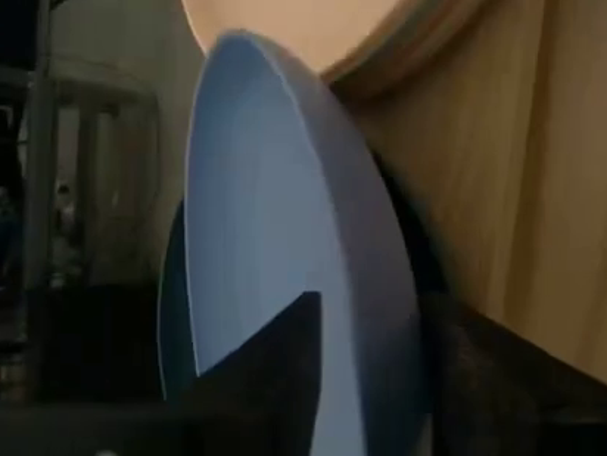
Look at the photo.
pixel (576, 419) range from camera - 5 cm.
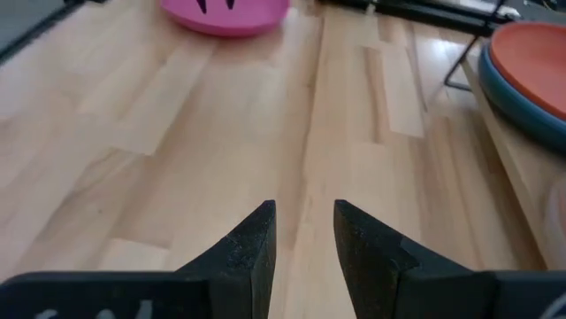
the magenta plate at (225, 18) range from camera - 42 cm.
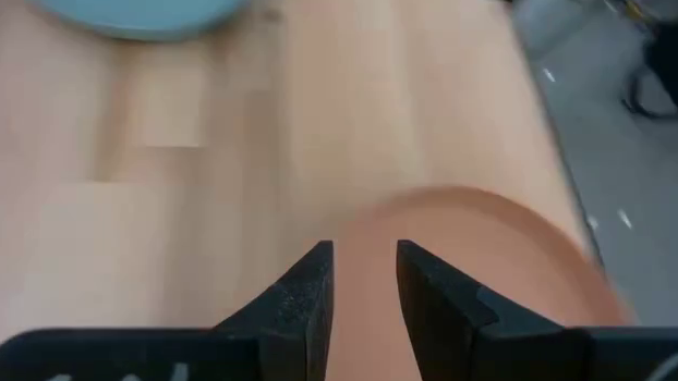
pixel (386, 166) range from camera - 22 cm.
